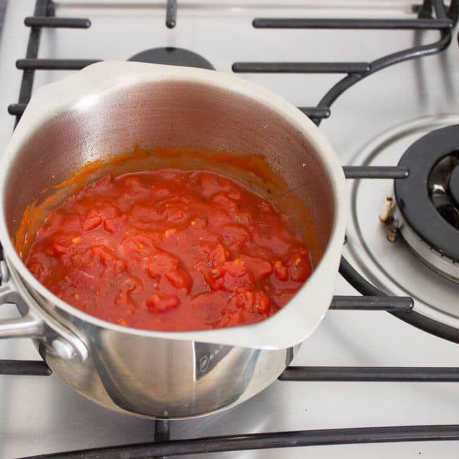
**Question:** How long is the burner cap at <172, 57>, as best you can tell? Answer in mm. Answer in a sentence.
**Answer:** In the real world, the longest dimension of the burner cap at <172, 57> is about 58mm.

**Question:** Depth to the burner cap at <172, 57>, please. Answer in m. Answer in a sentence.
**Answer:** From the lens, the burner cap at <172, 57> is about 0.744m away.

